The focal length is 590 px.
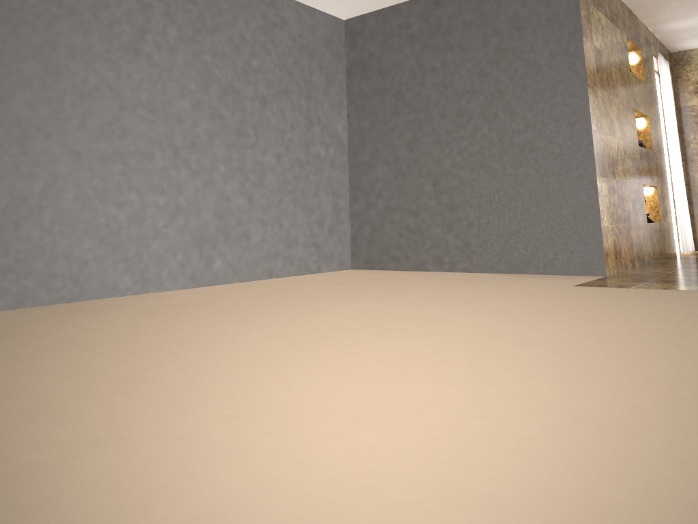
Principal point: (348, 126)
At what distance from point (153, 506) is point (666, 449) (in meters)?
0.87

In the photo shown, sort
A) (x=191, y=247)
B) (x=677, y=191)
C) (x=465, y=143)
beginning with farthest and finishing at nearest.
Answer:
(x=677, y=191) → (x=465, y=143) → (x=191, y=247)

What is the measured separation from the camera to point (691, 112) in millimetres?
7374

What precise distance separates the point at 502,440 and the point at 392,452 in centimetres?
21

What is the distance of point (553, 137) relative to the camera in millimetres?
4571

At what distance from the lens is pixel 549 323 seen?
7.76 ft

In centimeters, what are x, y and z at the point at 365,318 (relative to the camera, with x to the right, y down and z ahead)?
(7, 85, 260)

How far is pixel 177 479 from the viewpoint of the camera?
0.97 metres

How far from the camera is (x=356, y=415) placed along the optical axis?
4.17ft

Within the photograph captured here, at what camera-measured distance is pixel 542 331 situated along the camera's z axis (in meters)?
2.18

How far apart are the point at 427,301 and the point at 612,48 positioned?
324 cm

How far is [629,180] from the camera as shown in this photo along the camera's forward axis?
5.08 meters

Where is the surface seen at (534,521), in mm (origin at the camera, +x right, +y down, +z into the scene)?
(252, 538, 802)

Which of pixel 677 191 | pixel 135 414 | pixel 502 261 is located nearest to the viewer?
pixel 135 414

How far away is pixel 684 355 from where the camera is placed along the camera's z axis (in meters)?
1.75

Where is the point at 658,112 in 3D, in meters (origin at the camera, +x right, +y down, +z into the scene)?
(3.38, -0.15, 6.44)

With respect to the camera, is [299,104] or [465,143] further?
[299,104]

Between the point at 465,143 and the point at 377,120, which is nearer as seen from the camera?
the point at 465,143

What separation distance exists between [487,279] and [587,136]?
1300 mm

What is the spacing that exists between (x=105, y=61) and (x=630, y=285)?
3.63 m

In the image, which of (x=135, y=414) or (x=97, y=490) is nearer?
(x=97, y=490)

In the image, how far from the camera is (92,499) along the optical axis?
906 millimetres

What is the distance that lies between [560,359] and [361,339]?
27.9 inches
